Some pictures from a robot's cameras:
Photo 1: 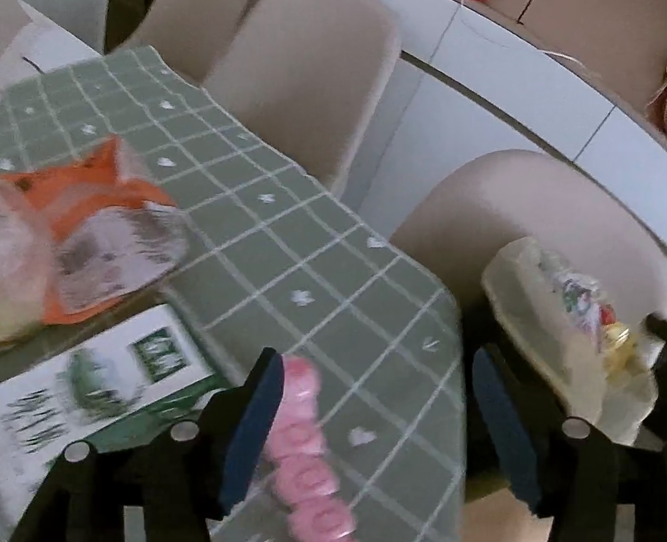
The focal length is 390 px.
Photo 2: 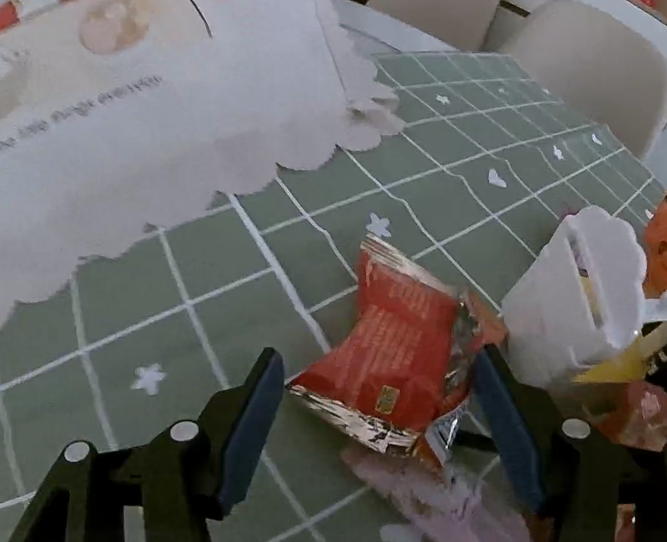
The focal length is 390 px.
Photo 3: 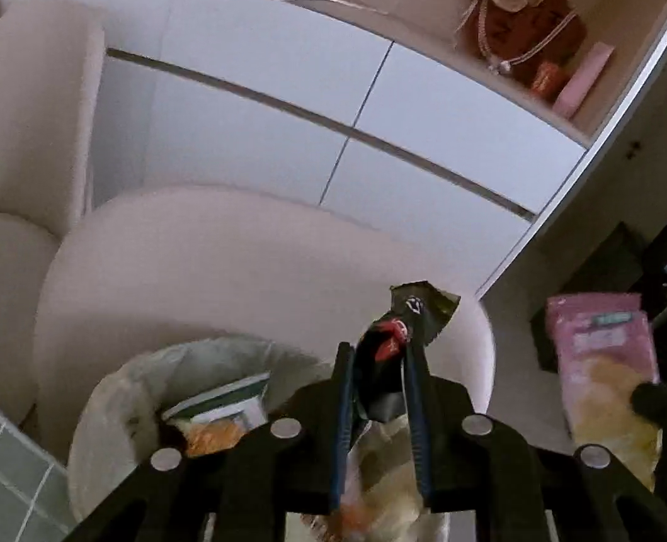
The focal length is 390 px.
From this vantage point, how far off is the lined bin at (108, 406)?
About 17.2 centimeters.

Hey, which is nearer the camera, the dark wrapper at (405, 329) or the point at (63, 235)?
The dark wrapper at (405, 329) is in front.

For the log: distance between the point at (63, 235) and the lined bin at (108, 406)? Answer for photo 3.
~57.7 centimeters

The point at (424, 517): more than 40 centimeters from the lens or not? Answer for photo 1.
No.

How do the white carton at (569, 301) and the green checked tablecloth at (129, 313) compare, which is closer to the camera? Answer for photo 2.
Closer: the white carton

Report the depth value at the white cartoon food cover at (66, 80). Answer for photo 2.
13.5 centimeters.

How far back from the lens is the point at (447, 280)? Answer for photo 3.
The depth is 27.5 centimeters.

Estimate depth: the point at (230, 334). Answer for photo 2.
It's 14.6 centimeters away.

